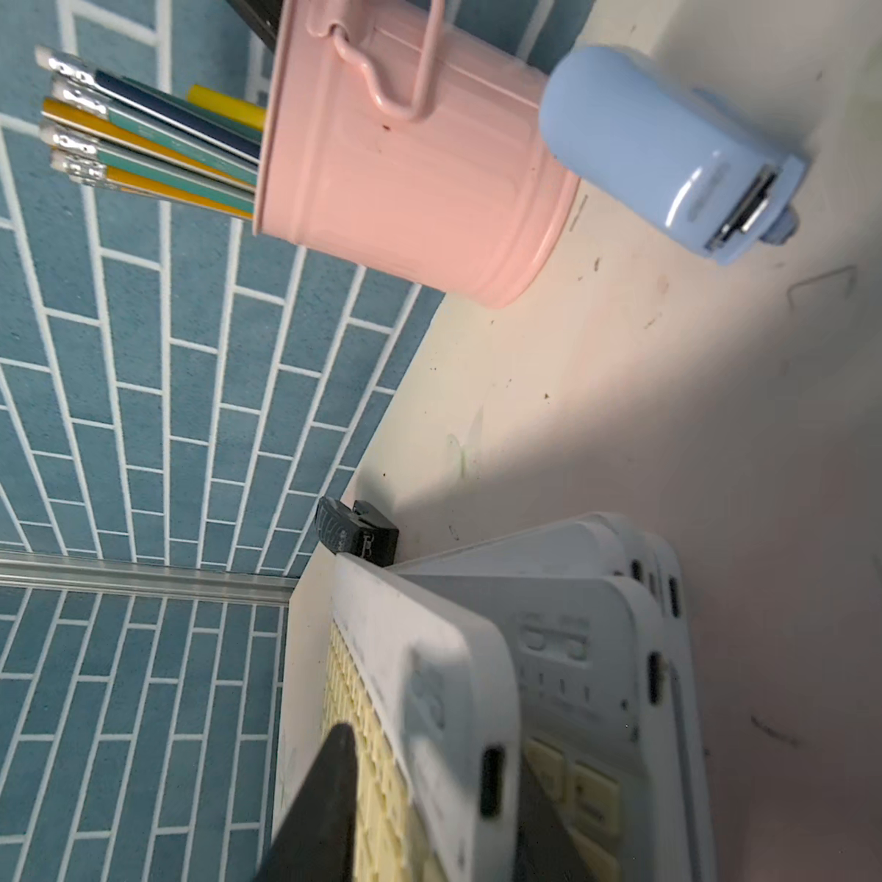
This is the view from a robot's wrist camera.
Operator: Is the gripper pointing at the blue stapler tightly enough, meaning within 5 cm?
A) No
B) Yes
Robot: A
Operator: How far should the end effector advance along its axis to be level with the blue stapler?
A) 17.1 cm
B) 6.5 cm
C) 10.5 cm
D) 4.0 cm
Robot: B
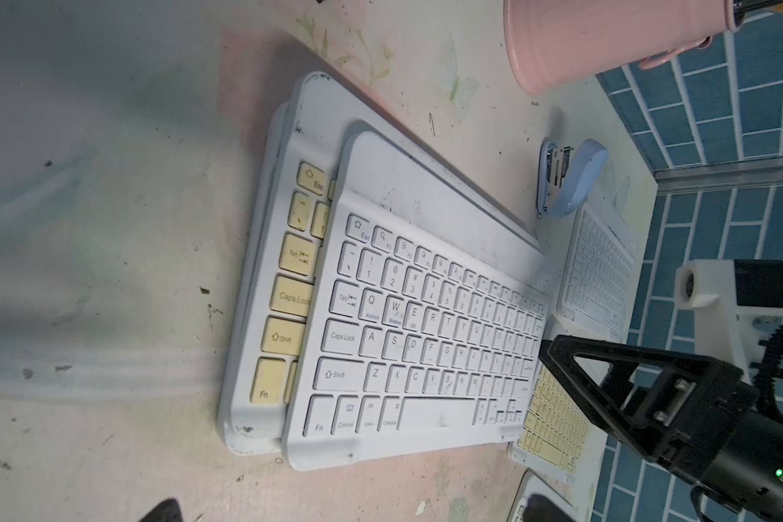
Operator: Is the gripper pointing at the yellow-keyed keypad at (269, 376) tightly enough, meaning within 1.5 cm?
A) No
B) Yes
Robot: A
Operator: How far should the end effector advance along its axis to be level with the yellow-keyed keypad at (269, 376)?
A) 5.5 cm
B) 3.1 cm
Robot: A
